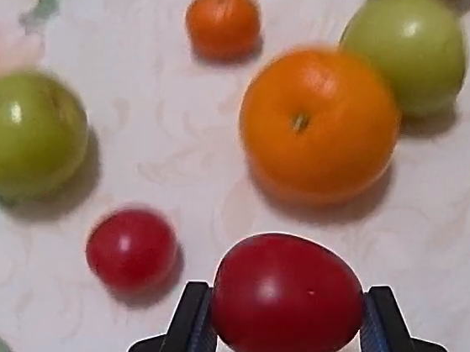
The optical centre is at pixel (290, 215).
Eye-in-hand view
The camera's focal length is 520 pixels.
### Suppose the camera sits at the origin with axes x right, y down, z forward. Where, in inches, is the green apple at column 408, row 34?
(1.8, -2.0, 7.5)

